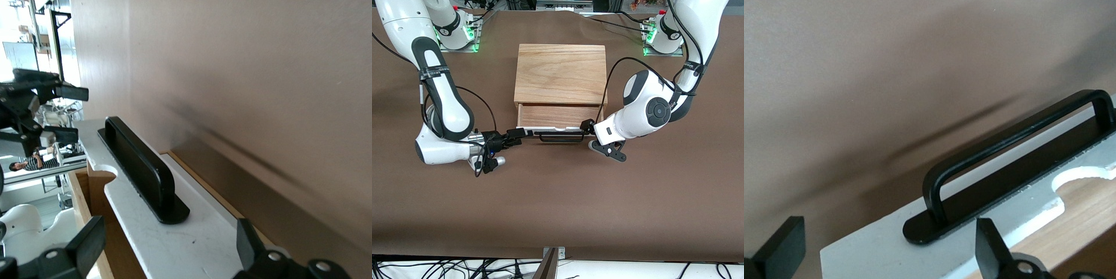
how much sideways and how much vertical for the gripper to target the handle seen at (1014, 134)
In centimetres, please. Leave out the unit. Positive means right and up.
(+8.3, +4.5)
How much more must the gripper move forward for its fingers to be level with the handle seen at (1014, 134) in centimetres? Leave out the unit.
4.2
